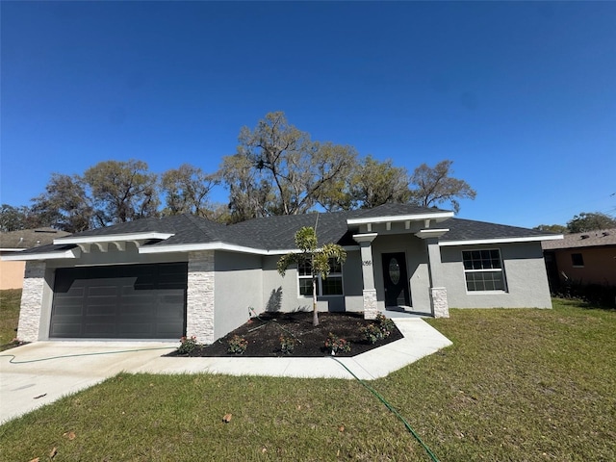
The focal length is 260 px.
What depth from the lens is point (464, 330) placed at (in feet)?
25.2

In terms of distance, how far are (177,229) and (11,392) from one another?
5.34 m

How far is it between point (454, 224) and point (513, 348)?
7.45 meters

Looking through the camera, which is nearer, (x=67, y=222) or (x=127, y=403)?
(x=127, y=403)

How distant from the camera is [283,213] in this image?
28.1 meters

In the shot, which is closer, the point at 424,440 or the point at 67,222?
the point at 424,440

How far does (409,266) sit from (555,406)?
288 inches

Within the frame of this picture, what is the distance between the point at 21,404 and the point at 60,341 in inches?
211

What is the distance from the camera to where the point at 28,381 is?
552 centimetres

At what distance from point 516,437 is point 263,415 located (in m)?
3.32

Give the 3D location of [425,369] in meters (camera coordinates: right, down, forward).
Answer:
(2.38, 2.79, 5.17)

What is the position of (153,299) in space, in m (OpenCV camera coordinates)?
(-5.02, 2.23, 8.31)

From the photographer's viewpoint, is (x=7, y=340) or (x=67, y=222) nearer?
(x=7, y=340)

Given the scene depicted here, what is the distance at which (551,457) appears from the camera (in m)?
2.85

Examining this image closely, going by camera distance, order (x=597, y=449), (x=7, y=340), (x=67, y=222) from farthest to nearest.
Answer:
(x=67, y=222), (x=7, y=340), (x=597, y=449)

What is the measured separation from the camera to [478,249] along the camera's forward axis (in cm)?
1118

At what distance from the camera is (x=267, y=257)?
11672 mm

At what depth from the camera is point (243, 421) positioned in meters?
3.70

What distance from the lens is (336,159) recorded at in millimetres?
26609

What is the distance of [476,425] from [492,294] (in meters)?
9.19

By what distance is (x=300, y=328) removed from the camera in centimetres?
851

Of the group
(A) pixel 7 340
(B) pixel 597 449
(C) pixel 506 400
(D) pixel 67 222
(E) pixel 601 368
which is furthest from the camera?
(D) pixel 67 222

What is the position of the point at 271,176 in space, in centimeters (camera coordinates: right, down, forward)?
(-391, -589, 2775)
